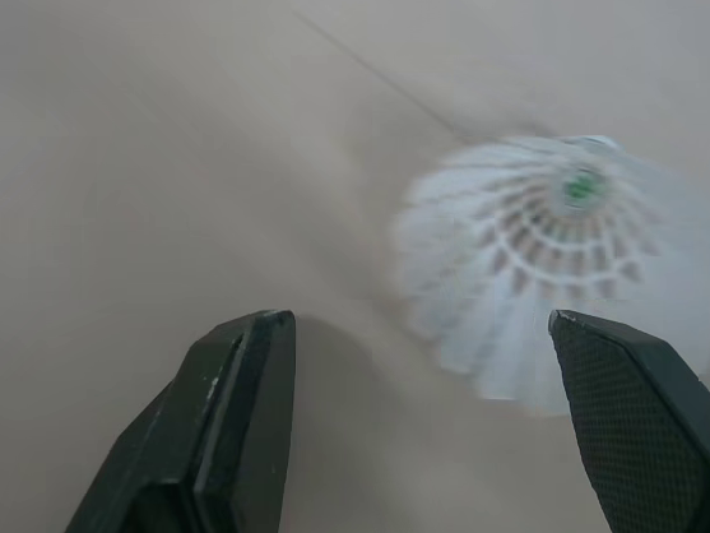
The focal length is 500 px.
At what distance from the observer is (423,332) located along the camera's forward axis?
0.128m

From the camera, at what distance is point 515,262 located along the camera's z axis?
0.141m

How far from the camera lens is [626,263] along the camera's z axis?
14.4 cm

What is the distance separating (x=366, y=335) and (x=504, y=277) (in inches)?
1.75

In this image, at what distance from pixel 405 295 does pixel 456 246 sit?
0.85 inches

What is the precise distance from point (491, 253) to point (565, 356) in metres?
0.050

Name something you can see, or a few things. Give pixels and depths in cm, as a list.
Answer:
- white feathered shuttlecock [565, 259]: 14.1 cm

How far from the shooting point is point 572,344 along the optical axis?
9.1 cm

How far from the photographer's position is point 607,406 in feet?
0.250

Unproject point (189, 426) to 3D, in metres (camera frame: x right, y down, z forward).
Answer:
(-0.020, 0.020, 0.061)

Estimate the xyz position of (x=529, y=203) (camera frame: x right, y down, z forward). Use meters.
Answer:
(0.052, -0.019, 0.146)

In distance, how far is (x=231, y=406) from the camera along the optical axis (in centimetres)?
6.5

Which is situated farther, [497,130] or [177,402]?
[497,130]

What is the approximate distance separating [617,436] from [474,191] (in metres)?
0.087

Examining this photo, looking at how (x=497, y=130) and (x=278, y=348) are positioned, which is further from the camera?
(x=497, y=130)

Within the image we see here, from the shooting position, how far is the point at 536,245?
0.470ft

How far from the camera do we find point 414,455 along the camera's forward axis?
4.46 inches

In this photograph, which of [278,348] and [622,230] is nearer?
[278,348]
